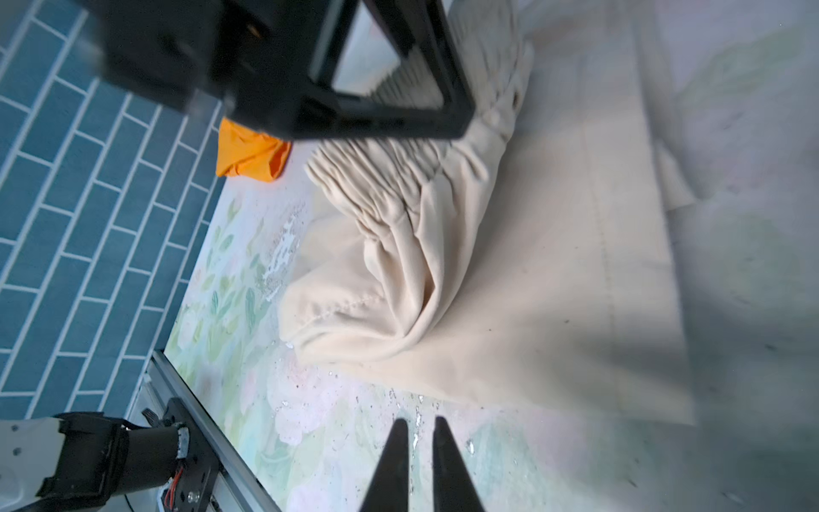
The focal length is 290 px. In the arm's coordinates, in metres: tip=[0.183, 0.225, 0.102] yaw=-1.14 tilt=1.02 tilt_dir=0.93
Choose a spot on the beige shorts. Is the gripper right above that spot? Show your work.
Beige shorts: at (531, 266)
Going straight down, the gripper lands at: (512, 413)
Offset right in the image ≈ 0.025 m
Offset up in the image ≈ 0.072 m
Image right, in the arm's axes = (cos(yaw), sin(yaw)) = (cos(-1.14), sin(-1.14)) = (0.418, -0.909)
Image up, in the arm's axes = (-sin(yaw), cos(yaw)) = (0.909, 0.418)
Move = offset right × image right + offset up × image up = 0.025 × (0.418, -0.909) + 0.072 × (0.909, 0.418) = (0.076, 0.007) m
Goal = tip + move = (0.183, 0.225) + (0.076, 0.007) = (0.259, 0.232) m
Length of the move = √(0.076² + 0.007²) = 0.076 m
Lined up (within 0.02 m)? 0.076 ≥ 0.02, so no
